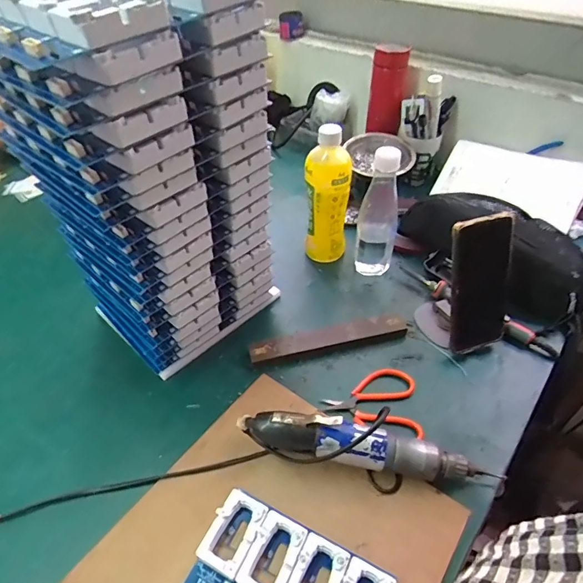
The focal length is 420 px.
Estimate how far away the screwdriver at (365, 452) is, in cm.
42.0
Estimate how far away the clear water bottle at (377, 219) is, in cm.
59.6
